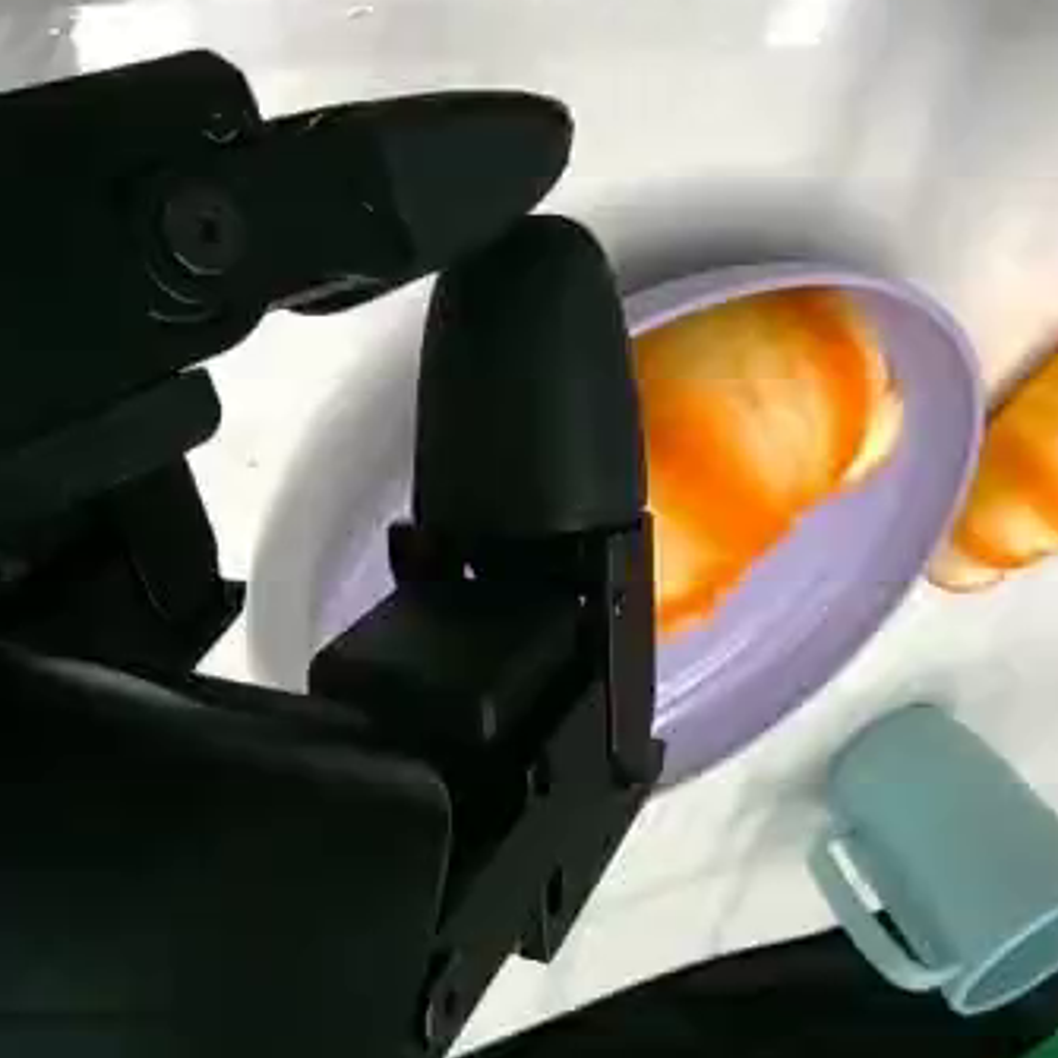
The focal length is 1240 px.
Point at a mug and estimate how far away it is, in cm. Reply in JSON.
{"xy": [974, 863], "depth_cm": 44.1}
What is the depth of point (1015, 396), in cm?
37.0
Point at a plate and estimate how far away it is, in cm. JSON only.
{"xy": [854, 576], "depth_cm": 37.2}
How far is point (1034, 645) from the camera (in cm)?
50.8
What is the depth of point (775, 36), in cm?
25.1
